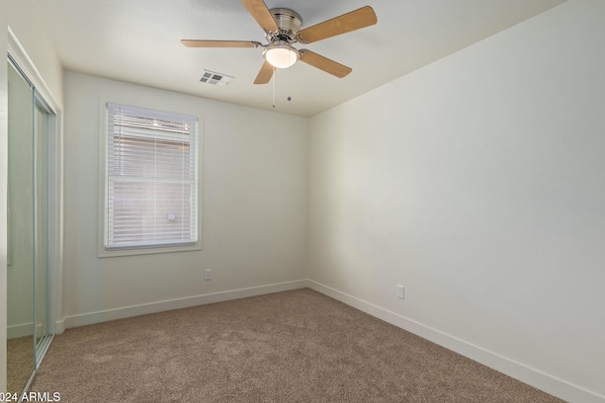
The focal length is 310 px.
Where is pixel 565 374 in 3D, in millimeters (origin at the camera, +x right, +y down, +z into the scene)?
(1726, 1136, 2000)

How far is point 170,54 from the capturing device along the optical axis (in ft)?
9.05

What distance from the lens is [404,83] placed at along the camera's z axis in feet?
10.3

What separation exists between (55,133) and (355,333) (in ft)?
11.0

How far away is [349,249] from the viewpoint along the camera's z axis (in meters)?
3.87

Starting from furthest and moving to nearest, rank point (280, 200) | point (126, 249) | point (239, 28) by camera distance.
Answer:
1. point (280, 200)
2. point (126, 249)
3. point (239, 28)

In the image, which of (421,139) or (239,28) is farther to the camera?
(421,139)

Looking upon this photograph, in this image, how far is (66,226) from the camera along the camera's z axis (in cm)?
315

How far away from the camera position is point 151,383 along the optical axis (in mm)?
2176

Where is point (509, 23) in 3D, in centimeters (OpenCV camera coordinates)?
(149, -128, 223)

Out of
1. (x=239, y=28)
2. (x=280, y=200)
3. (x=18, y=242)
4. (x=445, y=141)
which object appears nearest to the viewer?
(x=18, y=242)

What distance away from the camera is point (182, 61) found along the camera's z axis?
2891mm

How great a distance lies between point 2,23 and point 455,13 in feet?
8.33

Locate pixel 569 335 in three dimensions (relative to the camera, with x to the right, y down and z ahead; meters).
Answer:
(1.74, 0.87, 1.99)

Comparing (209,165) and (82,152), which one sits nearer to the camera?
(82,152)

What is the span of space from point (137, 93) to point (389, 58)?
2.71m

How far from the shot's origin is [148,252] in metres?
3.55

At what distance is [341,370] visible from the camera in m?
2.33

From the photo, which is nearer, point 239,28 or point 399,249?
point 239,28

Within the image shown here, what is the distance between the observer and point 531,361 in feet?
7.12

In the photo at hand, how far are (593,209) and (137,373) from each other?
10.7 ft

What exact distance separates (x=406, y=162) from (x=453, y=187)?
570mm

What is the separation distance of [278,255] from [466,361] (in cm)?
262
